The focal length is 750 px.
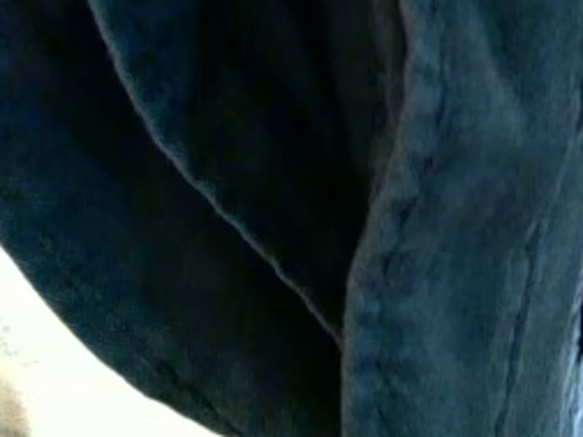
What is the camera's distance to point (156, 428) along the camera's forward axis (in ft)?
0.808

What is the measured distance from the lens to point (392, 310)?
0.083 metres

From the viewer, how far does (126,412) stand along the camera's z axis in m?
0.242

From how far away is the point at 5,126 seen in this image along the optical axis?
192 mm

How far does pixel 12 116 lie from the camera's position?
19.2 centimetres

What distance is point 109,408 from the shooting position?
0.241 meters

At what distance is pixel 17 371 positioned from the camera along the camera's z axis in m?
0.232

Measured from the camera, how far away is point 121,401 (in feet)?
0.790
